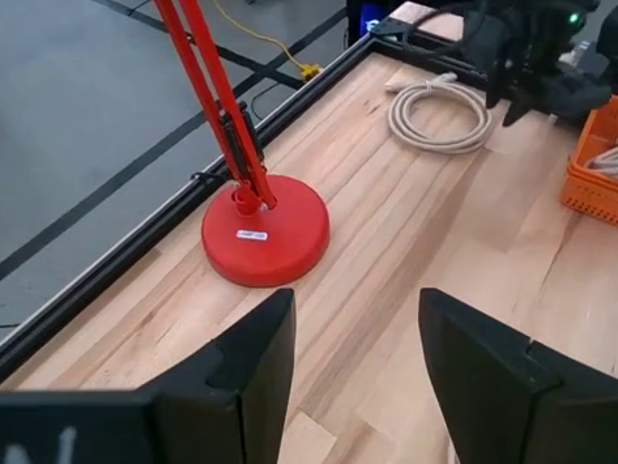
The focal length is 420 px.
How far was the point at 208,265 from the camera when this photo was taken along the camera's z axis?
48.4 centimetres

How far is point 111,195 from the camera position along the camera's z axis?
175.2cm

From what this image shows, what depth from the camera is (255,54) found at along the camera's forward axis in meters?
2.345

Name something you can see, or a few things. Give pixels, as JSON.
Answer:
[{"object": "white cable coil", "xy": [437, 114]}]

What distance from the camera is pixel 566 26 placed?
0.384m

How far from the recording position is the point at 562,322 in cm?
42.2

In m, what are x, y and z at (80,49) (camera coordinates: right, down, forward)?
(-1.293, -1.035, 2.427)

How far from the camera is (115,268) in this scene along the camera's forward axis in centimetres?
47.3

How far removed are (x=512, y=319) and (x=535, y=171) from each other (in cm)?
22.4

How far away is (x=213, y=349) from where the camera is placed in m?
0.074

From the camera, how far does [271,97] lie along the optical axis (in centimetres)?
210.0

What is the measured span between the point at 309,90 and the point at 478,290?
386 mm

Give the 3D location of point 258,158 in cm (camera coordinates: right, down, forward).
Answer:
(-4.9, -7.1, 41.3)

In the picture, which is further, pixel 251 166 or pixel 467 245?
pixel 467 245

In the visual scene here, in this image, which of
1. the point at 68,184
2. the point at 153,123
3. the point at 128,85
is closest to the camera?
the point at 68,184

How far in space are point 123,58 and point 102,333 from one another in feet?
7.676

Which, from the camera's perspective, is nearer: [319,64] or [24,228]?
[24,228]

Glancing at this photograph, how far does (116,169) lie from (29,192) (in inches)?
14.09
